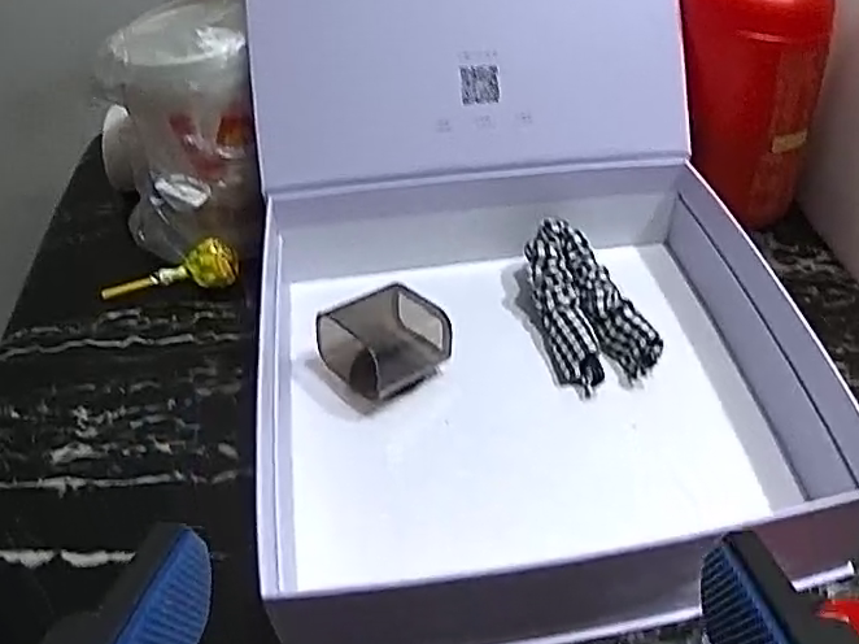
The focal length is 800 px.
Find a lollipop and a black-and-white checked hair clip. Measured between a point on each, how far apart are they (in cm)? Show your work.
Lollipop: pixel (193, 268), depth ~ 41.1 cm
Black-and-white checked hair clip: pixel (589, 320), depth ~ 37.7 cm
Gap in the image plane ~ 20.5 cm
Depth gap = 41.1 - 37.7 = 3.4 cm
Straight-line distance = sqrt(gap in the image plane**2 + depth gap**2) = sqrt(20.5**2 + 3.4**2) = 20.8 cm
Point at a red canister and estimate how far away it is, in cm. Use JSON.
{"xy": [758, 83], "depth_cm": 38.7}
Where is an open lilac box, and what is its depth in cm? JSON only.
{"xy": [790, 343], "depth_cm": 32.2}
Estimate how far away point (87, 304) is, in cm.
41.9
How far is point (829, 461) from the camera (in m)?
0.293
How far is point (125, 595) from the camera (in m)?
0.092
